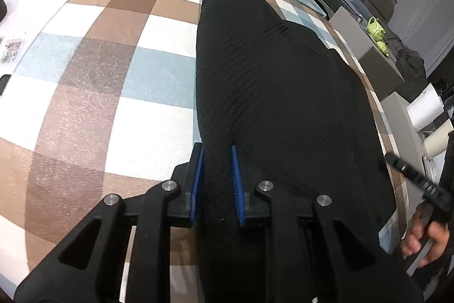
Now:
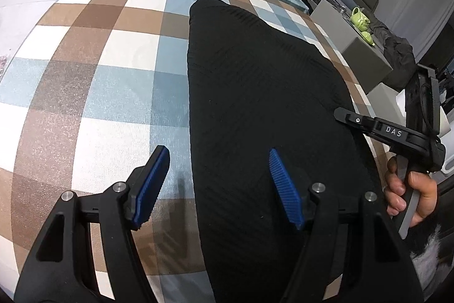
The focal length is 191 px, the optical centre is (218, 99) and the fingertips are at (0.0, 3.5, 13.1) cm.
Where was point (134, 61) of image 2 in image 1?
[174, 46]
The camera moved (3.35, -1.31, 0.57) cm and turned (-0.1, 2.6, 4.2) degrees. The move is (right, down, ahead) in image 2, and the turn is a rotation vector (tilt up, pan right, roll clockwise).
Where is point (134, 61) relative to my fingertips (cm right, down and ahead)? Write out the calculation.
Match in image 1: (174, 46)
Lens distortion: too large to triangulate
Depth by eye ≈ 21.1 cm
Right of the camera ≈ -10.1 cm
Down from the camera ≈ -4.6 cm
From the fingertips = (right, down, depth) - fingertips = (-10.1, -4.6, 21.1) - (0.0, 3.5, 13.1) = (-10.1, -8.1, 8.0) cm
If I closed now, would that point be between the fingertips? no
